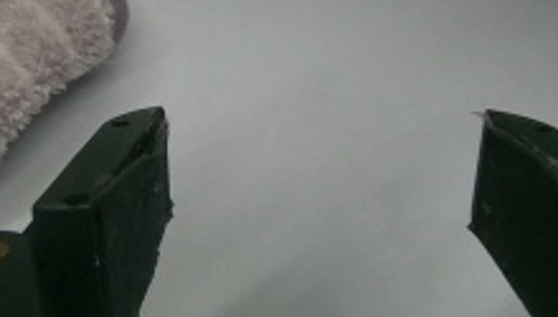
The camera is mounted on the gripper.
| the spot at pixel (155, 221) vs the spot at pixel (8, 155) nearer camera | spot at pixel (155, 221) |
| the spot at pixel (363, 16) depth (meters) | 0.187 |
| estimated depth of the spot at pixel (376, 90) (meters) | 0.169 |
| range to the spot at pixel (498, 143) (meters) | 0.090 |
| spatial distance the spot at pixel (498, 143) to the spot at pixel (376, 90) (meters) | 0.081 |
| estimated 3D distance, the spot at pixel (467, 171) to the spot at pixel (8, 155) (meters) | 0.126 |
